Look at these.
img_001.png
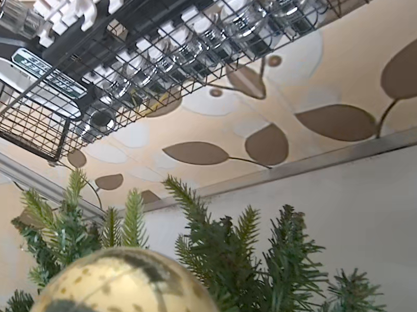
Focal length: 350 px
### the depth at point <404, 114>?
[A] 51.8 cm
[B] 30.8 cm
A

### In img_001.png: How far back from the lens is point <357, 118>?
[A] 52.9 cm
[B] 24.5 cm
A

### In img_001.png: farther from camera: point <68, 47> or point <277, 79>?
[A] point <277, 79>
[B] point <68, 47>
A

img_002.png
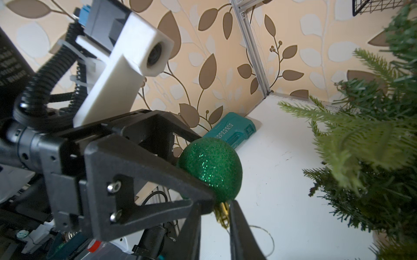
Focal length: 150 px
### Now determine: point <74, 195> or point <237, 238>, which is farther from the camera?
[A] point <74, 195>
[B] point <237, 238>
A

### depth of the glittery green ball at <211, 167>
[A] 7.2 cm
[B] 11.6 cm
B

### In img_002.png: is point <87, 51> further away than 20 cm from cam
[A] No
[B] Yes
A

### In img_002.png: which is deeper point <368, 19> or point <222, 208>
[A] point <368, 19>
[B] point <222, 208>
A

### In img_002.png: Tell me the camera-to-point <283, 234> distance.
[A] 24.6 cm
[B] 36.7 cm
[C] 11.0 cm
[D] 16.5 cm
B

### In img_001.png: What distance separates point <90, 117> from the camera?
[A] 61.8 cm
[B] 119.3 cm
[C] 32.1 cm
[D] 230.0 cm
C

